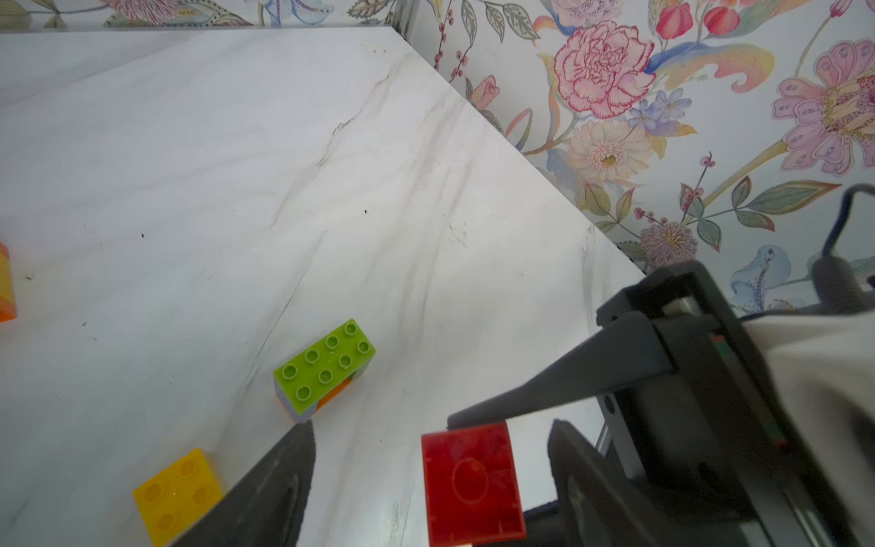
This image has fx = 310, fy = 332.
Query: Which gripper-frame move puts the fingers right at the red lego brick at pixel 472,492? Answer in a sentence.
Result: To touch the red lego brick at pixel 472,492, the robot must shift its gripper 13 mm right, 22 mm down and 3 mm back.
Query: Left or right: which way must the jaws travel to line up with the yellow brick at pixel 183,491? Answer in a sentence.
Result: To center on the yellow brick at pixel 183,491, the arm must translate left.
Query: The gripper tips — how far from the lime-green lego brick at pixel 314,373? Answer in a sentence.
Result: The Euclidean distance from the gripper fingertips to the lime-green lego brick at pixel 314,373 is 143 mm.
Query: Going 90 mm along the direction the fingers point: short of the yellow brick at pixel 183,491 still?
Result: nope
